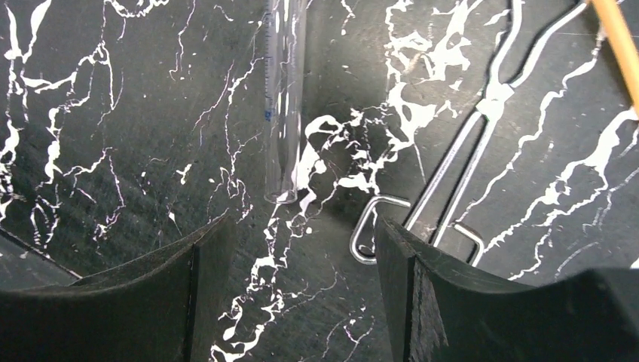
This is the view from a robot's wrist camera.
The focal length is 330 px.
<question>Which is further into the scene, the spot at pixel <190, 108> or the spot at pixel <97, 234>? Answer in a sentence.</question>
<answer>The spot at pixel <97, 234> sits farther back.</answer>
<question>Which is further into the scene, the spot at pixel <410, 71> or the spot at pixel <181, 223>? Answer in a sentence.</question>
<answer>The spot at pixel <181, 223> sits farther back.</answer>
<question>Which is further into the scene, the spot at pixel <26, 112> or the spot at pixel <520, 246>? Answer in a sentence.</question>
<answer>The spot at pixel <26, 112> sits farther back.</answer>
<question>Distance of the spot at pixel <579, 243> from the lens? Tell me briefly.</question>
<answer>18.7 cm, roughly.</answer>
<question>distance from the spot at pixel <97, 234> to the spot at pixel <579, 243>? Tell me briefly.</question>
<answer>Roughly 32.3 cm.</answer>
